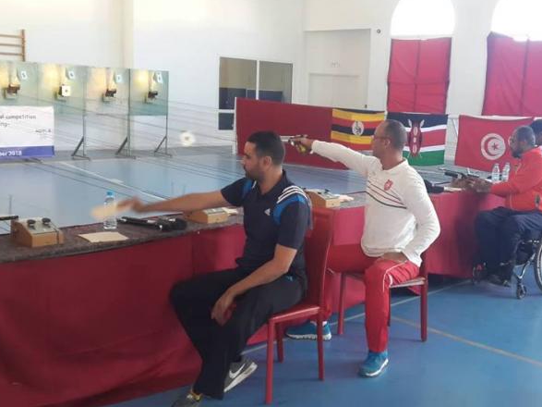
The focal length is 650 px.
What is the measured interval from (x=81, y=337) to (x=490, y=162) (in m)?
7.05

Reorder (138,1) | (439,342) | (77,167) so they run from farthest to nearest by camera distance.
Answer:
(138,1)
(77,167)
(439,342)

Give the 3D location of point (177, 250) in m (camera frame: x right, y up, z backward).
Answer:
(-0.42, -0.21, -2.96)

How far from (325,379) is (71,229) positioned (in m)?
1.35

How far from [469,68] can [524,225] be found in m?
8.73

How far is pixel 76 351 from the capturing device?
2698 millimetres

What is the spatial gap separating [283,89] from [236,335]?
500 inches

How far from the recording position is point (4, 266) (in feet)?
7.99

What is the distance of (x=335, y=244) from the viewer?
376cm

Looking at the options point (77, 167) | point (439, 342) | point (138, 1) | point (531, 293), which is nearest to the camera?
point (439, 342)

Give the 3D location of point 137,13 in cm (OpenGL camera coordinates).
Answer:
(-242, 344, -1189)

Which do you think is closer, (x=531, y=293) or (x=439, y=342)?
(x=439, y=342)

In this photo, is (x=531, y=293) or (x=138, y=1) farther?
(x=138, y=1)

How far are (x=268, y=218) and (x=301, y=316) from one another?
0.45 m

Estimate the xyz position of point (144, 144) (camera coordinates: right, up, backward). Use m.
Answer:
(-2.36, 1.10, -12.26)

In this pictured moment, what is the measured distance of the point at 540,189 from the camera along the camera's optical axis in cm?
433

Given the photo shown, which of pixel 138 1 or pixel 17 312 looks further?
pixel 138 1

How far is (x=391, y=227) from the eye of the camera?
3.30m

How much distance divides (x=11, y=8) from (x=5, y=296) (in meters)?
9.47

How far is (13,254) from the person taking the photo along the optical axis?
249 cm

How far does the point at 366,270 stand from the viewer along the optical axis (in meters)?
3.24

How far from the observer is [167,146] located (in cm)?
1265

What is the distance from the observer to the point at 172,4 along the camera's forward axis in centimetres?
1245
